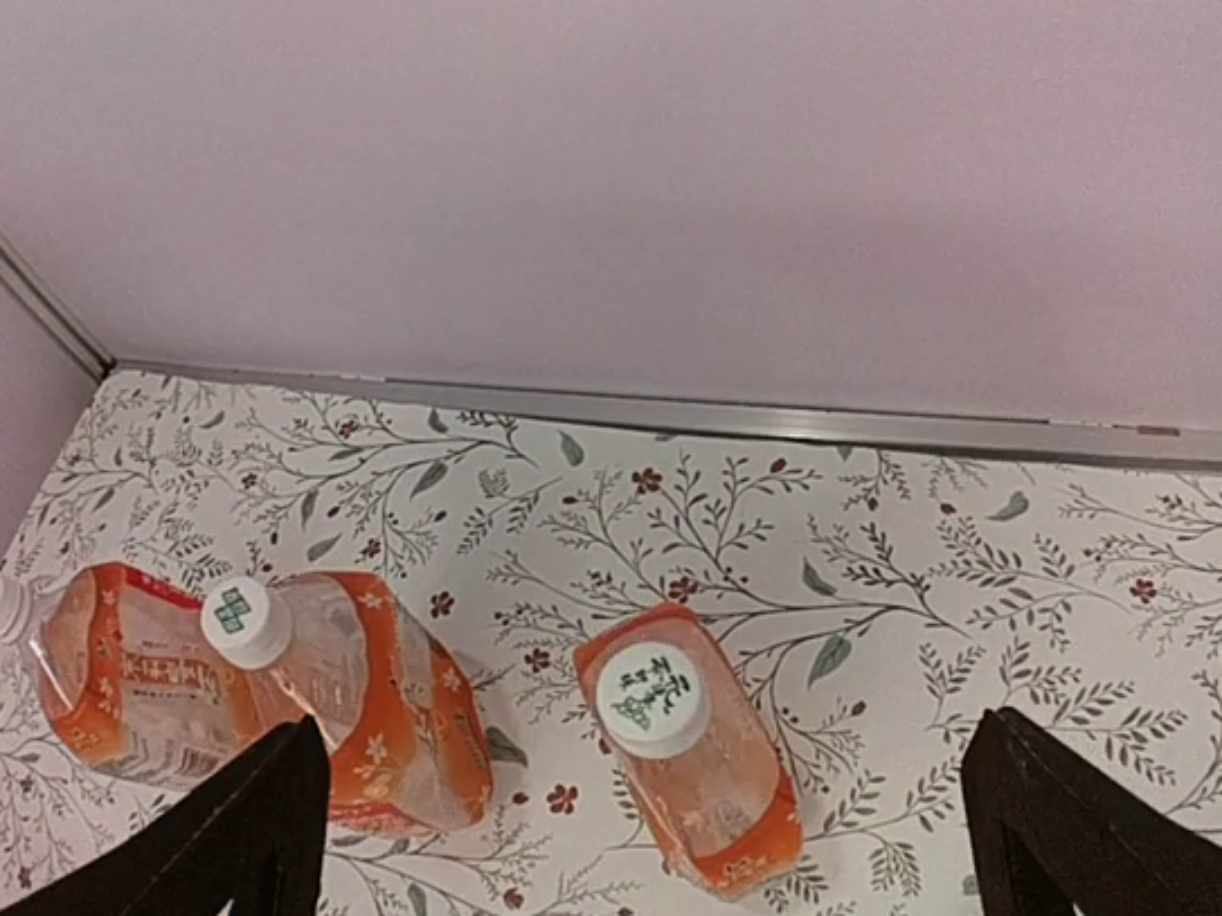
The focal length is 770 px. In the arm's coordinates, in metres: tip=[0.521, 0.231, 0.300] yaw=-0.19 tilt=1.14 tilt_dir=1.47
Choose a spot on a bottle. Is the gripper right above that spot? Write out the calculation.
Bottle: at (329, 649)
Spot straight below the gripper: (750, 843)
Offset right in the picture ≈ -0.149 m
Offset up in the picture ≈ 0.070 m
Picture right, in the arm's axes = (cos(yaw), sin(yaw)) = (cos(-0.19), sin(-0.19)) = (0.982, -0.189)
Picture up, in the arm's axes = (-sin(yaw), cos(yaw)) = (0.189, 0.982)
Move = offset right * picture right + offset up * picture up = -0.149 * (0.982, -0.189) + 0.070 * (0.189, 0.982) = (-0.133, 0.097) m
New position = tip + move = (0.521, 0.231) + (-0.133, 0.097) = (0.388, 0.328) m
Length of the move = sqrt((-0.133)^2 + 0.097^2) = 0.165 m
Lined up (within 0.02 m)? 0.165 >= 0.02, so no
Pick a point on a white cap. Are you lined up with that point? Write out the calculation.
White cap: at (656, 707)
Spot straight below the gripper: (750, 843)
Offset right in the picture ≈ -0.018 m
Offset up in the picture ≈ 0.034 m
Picture right, in the arm's axes = (cos(yaw), sin(yaw)) = (cos(-0.19), sin(-0.19)) = (0.982, -0.189)
Picture up, in the arm's axes = (-sin(yaw), cos(yaw)) = (0.189, 0.982)
Move = offset right * picture right + offset up * picture up = -0.018 * (0.982, -0.189) + 0.034 * (0.189, 0.982) = (-0.011, 0.037) m
New position = tip + move = (0.521, 0.231) + (-0.011, 0.037) = (0.510, 0.268) m
Length of the move = sqrt((-0.011)^2 + 0.037^2) = 0.039 m
Lined up (within 0.02 m)? 0.039 >= 0.02, so no
